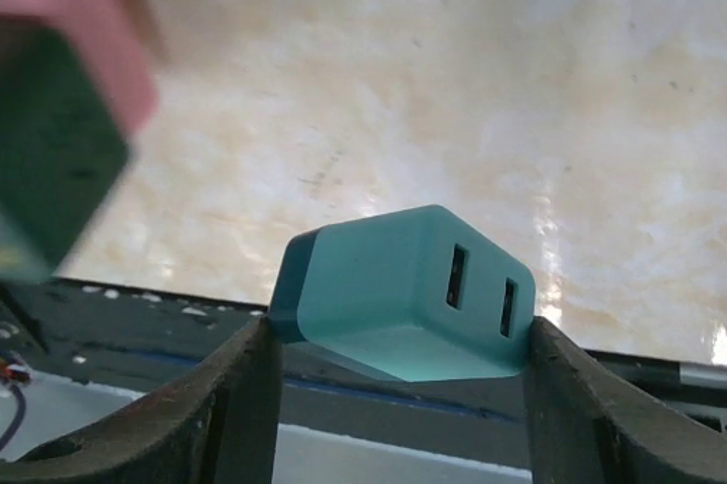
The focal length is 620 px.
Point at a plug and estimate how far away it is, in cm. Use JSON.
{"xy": [404, 293], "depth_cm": 11.0}
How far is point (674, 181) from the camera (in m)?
0.224
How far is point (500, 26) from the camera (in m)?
0.203
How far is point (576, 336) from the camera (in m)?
0.296
